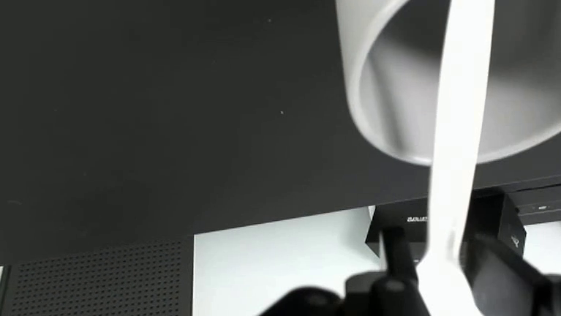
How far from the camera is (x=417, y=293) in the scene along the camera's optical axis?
0.120 metres

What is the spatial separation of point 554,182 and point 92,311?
0.726 metres

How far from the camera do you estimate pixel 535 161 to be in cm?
41.4

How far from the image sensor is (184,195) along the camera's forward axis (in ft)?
1.381

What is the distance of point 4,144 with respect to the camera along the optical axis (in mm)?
362

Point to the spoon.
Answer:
[461, 83]

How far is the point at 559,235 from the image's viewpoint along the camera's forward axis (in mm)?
829

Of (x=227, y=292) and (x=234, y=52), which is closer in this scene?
(x=234, y=52)

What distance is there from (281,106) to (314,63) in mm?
41

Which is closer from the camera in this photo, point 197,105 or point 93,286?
point 197,105

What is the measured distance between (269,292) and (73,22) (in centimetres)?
64.3

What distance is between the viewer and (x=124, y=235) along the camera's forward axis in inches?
18.07

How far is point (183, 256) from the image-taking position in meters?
0.913

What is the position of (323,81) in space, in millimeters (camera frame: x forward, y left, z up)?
(337, -27, 47)

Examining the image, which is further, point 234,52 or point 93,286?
point 93,286

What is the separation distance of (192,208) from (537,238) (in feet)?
2.096

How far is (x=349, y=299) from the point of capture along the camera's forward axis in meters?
0.127

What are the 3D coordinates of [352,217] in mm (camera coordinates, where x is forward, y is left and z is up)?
(909, -123, -102)
